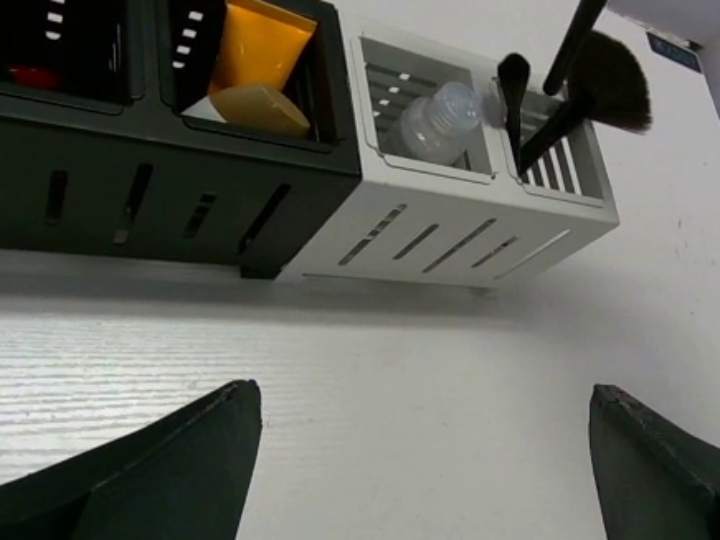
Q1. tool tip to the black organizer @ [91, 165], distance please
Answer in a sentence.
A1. Measured at the fingertips, my distance to the black organizer @ [91, 165] is 200mm.

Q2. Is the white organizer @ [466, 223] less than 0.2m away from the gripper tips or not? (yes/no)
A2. no

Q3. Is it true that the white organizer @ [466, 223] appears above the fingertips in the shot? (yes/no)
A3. Yes.

